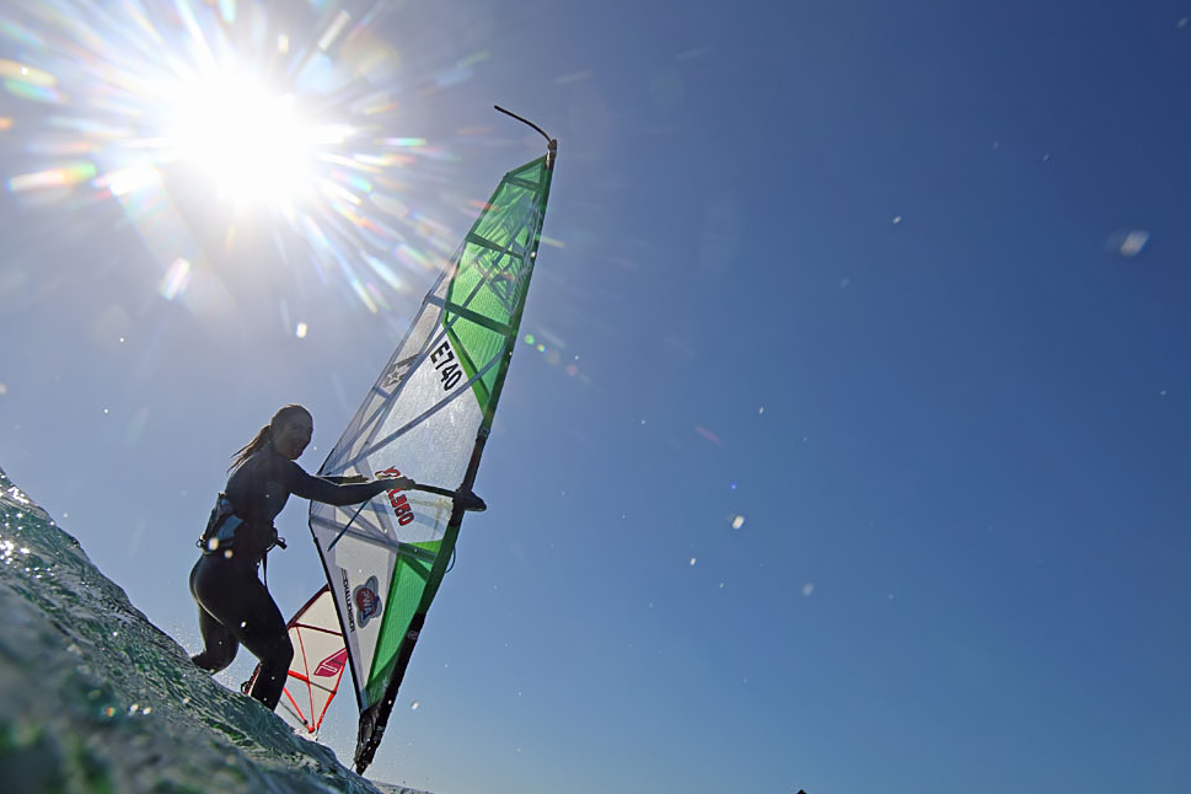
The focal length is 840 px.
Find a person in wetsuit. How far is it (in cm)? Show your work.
Location: (248, 548)
Edges: (216, 672), (299, 407)
Apparent size = √((299 - 216)² + (672 - 407)²) = 278 px
True size ≈ 150.0 cm
Depth = focal length · true size / apparent size = 840 · 150.0 / 278 = 453.2 cm
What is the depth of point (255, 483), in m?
4.612
